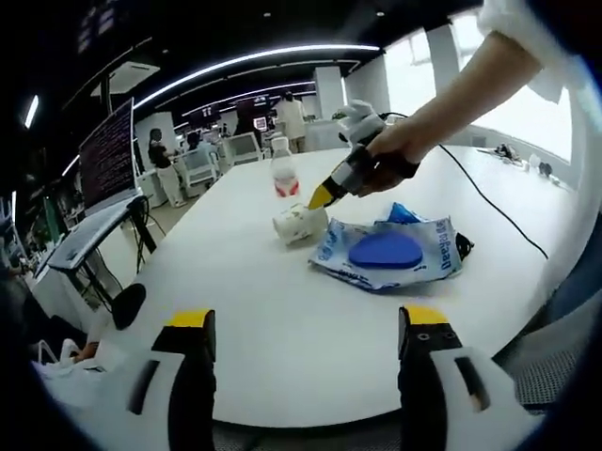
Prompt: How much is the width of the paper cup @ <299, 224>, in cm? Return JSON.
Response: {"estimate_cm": 6.2}

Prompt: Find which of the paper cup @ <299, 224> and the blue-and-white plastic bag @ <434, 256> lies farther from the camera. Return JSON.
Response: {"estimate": "paper cup"}

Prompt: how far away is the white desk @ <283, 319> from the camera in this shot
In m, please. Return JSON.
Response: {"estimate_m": 0.221}

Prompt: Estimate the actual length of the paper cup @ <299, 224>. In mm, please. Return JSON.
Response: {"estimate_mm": 93}

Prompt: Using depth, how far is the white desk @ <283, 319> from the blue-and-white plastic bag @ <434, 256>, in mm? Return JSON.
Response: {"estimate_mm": 211}

